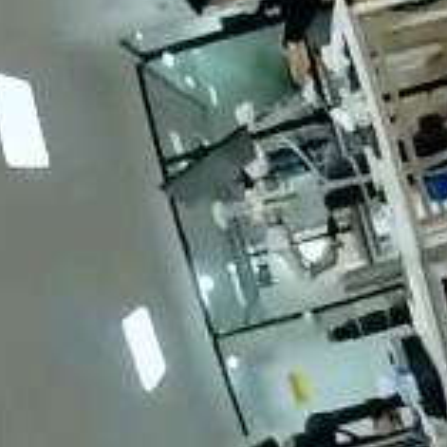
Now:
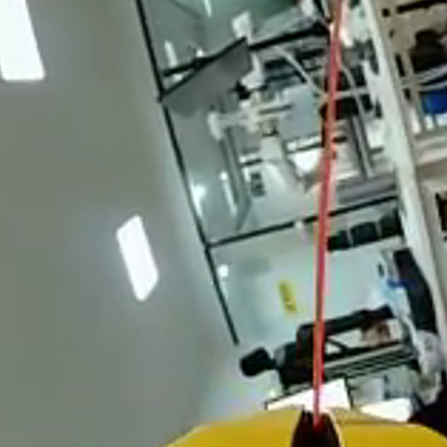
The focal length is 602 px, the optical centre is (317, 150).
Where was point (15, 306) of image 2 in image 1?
[18, 391]
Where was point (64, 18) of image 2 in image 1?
[69, 106]
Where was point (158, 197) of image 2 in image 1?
[164, 288]
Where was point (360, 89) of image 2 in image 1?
[364, 176]
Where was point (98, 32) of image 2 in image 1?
[103, 121]
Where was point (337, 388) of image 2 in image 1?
out of view
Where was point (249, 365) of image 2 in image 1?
out of view
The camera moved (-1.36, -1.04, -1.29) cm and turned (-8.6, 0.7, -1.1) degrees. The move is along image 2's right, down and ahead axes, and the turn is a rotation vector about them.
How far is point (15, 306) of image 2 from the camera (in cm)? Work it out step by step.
Match in image 1: (18, 391)
Lens distortion: too large to triangulate
Depth: about 276.8 cm
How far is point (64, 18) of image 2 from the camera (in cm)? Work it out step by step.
Match in image 1: (69, 106)
Lens distortion: too large to triangulate
Depth: about 427.1 cm
